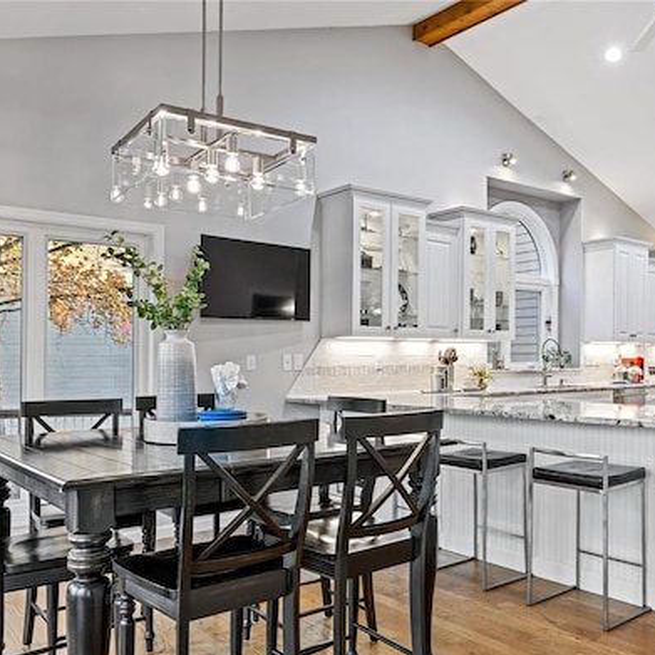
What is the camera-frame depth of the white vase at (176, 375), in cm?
283.2
